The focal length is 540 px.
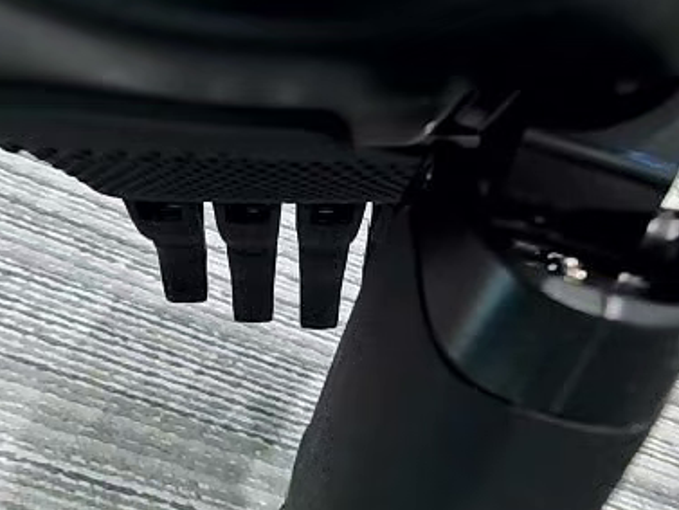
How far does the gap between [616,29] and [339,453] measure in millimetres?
63

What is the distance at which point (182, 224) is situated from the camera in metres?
0.122

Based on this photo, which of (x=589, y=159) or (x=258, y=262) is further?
(x=258, y=262)

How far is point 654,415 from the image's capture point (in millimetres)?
68

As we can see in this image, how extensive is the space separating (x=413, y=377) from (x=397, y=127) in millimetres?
31

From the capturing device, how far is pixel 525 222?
68 mm

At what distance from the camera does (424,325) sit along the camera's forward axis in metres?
0.069

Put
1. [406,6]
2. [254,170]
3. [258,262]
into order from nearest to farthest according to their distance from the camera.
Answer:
[406,6] → [254,170] → [258,262]

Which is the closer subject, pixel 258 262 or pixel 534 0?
pixel 534 0

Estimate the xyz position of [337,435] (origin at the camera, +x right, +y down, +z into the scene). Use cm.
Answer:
(0.0, 2.8, 8.2)

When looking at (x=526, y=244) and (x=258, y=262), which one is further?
(x=258, y=262)

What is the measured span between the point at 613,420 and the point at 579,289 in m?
0.017

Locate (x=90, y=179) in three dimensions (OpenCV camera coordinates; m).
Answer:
(-0.037, -0.011, 0.080)

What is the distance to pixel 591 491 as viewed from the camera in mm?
70

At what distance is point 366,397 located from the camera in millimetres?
77

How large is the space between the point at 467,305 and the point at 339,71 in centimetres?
3.0

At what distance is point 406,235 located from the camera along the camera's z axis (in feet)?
0.243

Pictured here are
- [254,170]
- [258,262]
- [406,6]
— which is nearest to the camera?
[406,6]

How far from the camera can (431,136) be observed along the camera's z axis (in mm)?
68

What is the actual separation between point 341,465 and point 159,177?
0.168 ft

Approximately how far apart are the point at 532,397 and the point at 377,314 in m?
0.023

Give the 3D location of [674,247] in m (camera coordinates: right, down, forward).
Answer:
(0.040, -0.001, 0.068)

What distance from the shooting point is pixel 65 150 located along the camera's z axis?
70 mm
